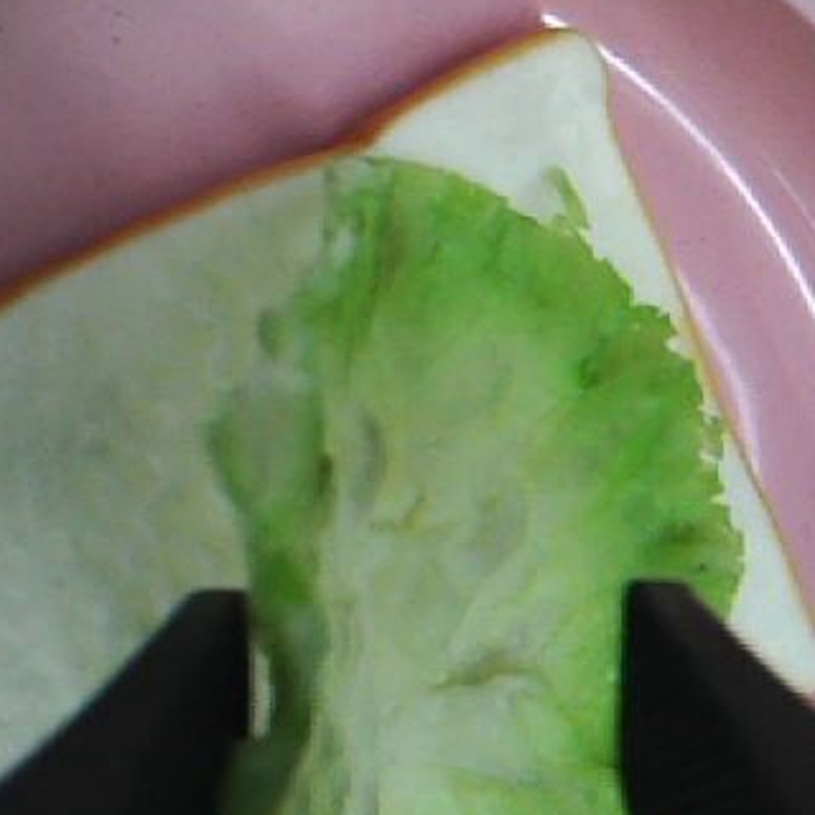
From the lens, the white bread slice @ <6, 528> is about 15 cm away.
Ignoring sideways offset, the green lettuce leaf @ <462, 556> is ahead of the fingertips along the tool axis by 4 cm.
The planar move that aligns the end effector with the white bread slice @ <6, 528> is 5 cm left and 0 cm up.
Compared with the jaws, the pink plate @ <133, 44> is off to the left.
